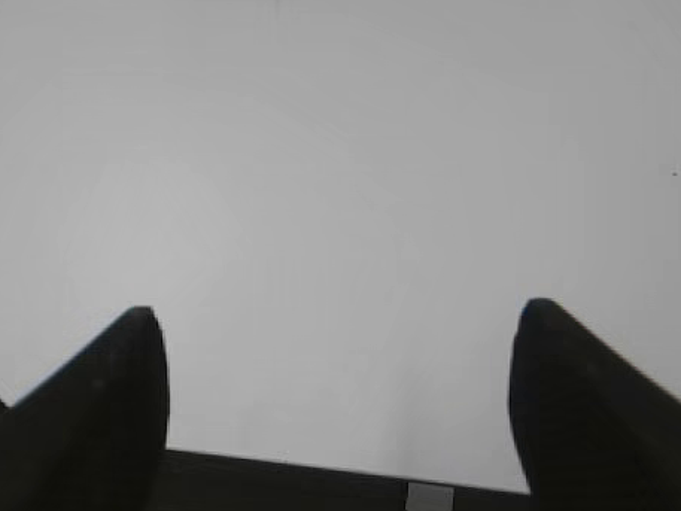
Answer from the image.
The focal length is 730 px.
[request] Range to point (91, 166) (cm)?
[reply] 34.6 cm
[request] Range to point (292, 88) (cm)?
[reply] 36.5 cm
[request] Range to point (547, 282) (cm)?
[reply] 33.5 cm
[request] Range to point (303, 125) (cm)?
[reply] 35.7 cm
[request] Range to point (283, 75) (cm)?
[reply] 36.7 cm
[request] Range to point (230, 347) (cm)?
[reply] 31.9 cm
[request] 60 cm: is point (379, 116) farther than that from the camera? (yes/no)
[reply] No
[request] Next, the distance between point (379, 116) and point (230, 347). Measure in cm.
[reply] 13.4 cm
